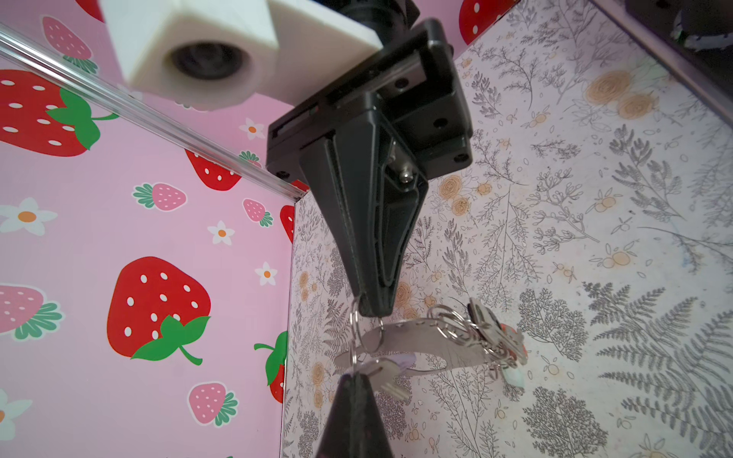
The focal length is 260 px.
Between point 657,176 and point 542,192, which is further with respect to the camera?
point 542,192

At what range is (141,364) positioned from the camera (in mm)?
454

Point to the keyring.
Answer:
(396, 337)

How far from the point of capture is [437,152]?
0.458 feet

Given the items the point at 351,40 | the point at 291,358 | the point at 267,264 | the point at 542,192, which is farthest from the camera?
the point at 267,264

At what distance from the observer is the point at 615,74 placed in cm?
30.1

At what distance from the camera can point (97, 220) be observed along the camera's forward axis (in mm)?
483

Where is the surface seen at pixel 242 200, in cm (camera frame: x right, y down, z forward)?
(-31.8, -10.5, 72.3)

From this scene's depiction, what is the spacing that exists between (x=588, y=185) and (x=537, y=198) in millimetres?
48

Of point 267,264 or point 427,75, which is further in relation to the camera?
point 267,264

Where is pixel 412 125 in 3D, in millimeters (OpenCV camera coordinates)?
(29, -55, 130)

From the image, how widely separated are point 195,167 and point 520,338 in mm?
758

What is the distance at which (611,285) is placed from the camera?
251 mm

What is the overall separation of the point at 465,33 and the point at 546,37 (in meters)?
0.193

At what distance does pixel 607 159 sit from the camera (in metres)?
0.284

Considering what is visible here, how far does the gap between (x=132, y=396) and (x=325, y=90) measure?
569mm

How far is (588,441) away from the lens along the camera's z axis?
23.2 cm

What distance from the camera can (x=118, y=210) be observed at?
51.2 centimetres
